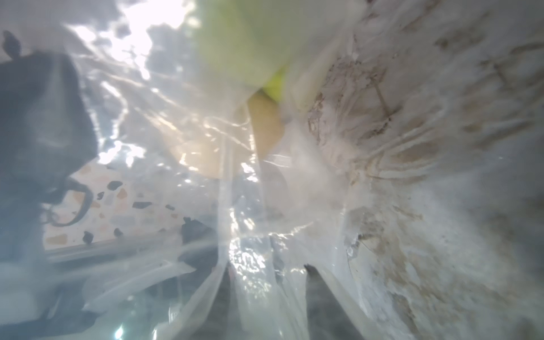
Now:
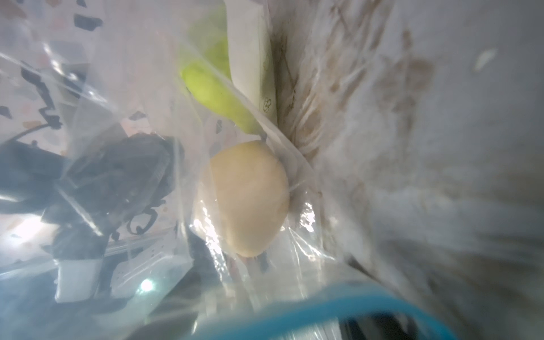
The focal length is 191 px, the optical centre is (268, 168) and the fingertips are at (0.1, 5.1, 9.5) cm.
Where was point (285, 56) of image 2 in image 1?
[378, 85]
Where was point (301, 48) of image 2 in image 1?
[413, 84]
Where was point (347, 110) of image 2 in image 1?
[491, 150]
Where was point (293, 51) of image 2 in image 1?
[397, 84]
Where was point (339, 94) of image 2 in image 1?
[478, 135]
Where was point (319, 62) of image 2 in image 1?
[448, 102]
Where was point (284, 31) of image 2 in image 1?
[383, 63]
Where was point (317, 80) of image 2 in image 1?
[439, 117]
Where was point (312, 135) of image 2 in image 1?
[416, 163]
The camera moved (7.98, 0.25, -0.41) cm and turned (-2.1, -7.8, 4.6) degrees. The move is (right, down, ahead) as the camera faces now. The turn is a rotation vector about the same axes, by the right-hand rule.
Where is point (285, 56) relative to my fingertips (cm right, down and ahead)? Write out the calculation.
In image 1: (378, 85)
Lens distortion: small
With the camera's turn undone = (378, 85) rotated by (2.1, 7.8, -4.6) degrees = (410, 57)
Shift in x = 410 − 285 = 125 px
Pixels from centre = 410 − 268 = 142 px
Depth = (focal length × move right − pixels from centre × move ahead) / shift = (191 × 7.98 − 142 × (-0.41)) / 125 = (1524.18 − (-58.22)) / 125 = 1582.4 / 125 = 12.7 cm
Right of the camera ≈ 1.1 cm
Down from the camera ≈ -7.0 cm
From the fingertips = (right, down, depth) − fingertips = (1.1, -7.0, 12.7) − (0.1, 5.1, 9.5) = (1.0, -12.1, 3.2) cm
Would the fingertips close on that exact spot? no
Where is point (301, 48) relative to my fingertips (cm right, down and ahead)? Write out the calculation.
In image 1: (413, 84)
Lens distortion: small
With the camera's turn undone = (413, 84) rotated by (2.1, 7.8, -4.6) degrees = (454, 50)
Shift in x = 454 − 301 = 153 px
Pixels from centre = 454 − 268 = 186 px
Depth = (focal length × move right − pixels from centre × move ahead) / shift = (191 × 7.98 − 186 × (-0.41)) / 153 = (1524.18 − (-76.26)) / 153 = 1600.44 / 153 = 10.5 cm
Right of the camera ≈ 1.8 cm
Down from the camera ≈ -6.2 cm
From the fingertips = (right, down, depth) − fingertips = (1.8, -6.2, 10.5) − (0.1, 5.1, 9.5) = (1.7, -11.3, 1.0) cm
Would the fingertips close on that exact spot? no
